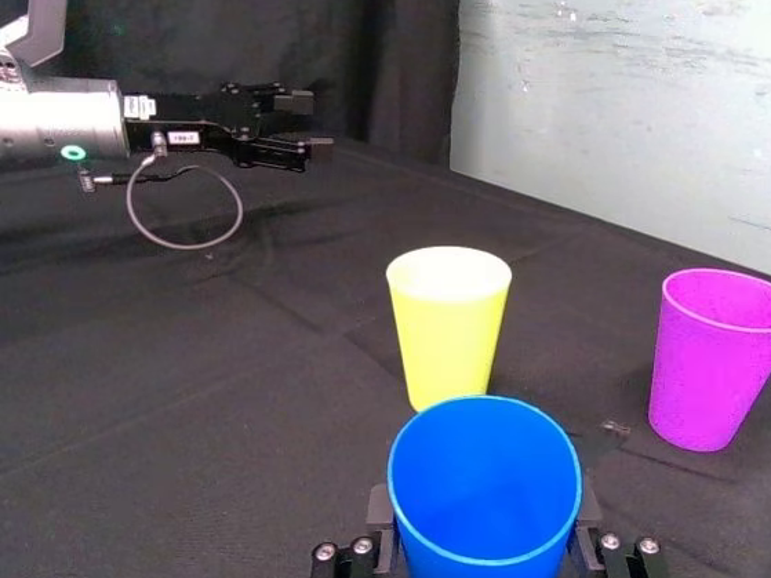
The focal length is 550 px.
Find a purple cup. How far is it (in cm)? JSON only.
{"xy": [704, 363], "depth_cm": 25.3}
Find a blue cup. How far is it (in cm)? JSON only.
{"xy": [483, 473], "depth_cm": 19.1}
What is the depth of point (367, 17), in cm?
85.9
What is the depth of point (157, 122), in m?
0.39
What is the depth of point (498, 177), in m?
1.03
